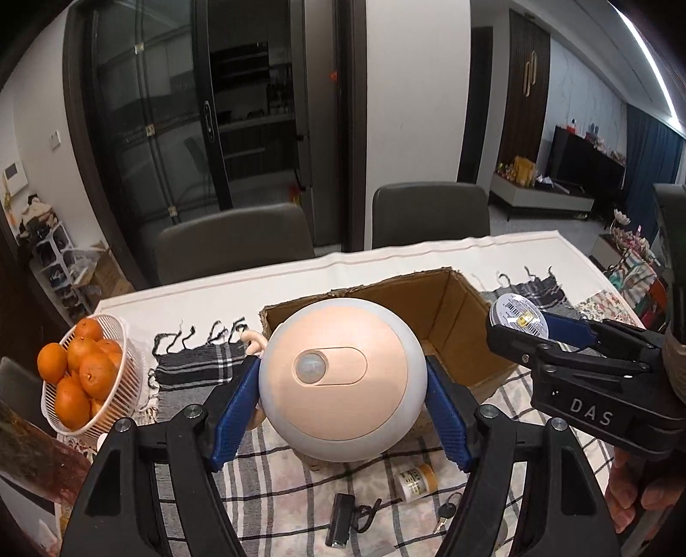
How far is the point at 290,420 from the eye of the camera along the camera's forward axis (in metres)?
0.09

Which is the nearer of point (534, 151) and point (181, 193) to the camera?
point (181, 193)

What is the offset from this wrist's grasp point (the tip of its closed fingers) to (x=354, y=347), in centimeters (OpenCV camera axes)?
(0.5, -1.5, -3.7)

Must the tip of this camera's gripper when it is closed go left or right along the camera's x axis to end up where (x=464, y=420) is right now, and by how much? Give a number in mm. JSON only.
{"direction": "right", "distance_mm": 38}

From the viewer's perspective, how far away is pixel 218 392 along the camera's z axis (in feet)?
0.27

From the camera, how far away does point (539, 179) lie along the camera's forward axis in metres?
2.01

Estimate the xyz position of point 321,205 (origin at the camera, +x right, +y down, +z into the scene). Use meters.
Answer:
(-0.118, -0.549, 1.610)

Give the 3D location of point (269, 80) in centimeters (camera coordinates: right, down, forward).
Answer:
(-86.2, -256.2, 236.0)

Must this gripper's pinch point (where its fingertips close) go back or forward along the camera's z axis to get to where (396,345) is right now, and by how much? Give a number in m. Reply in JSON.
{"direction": "back", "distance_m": 0.035}

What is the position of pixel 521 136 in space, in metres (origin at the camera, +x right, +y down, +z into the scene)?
(1.903, -1.630, 1.911)

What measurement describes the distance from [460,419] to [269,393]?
0.225ft

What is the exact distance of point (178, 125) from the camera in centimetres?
93.6

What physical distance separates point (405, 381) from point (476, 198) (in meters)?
0.73

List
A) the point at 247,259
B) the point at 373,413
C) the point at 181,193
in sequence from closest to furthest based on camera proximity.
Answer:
the point at 373,413, the point at 247,259, the point at 181,193

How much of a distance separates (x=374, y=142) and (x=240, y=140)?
215.0cm

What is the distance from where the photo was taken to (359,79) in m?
0.92

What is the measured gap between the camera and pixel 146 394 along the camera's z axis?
328 millimetres

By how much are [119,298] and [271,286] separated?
0.42m

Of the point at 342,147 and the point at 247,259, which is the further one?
the point at 342,147

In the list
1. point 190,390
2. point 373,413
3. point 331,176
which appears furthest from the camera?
point 331,176

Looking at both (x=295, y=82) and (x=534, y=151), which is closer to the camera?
(x=295, y=82)

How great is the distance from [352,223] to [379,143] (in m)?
0.49

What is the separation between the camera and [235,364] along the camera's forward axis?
0.38 m

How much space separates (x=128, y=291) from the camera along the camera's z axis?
1289 millimetres

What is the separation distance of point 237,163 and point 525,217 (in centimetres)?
333.0

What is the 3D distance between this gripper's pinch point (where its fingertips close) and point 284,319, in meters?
0.15

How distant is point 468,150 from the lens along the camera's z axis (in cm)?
254.2
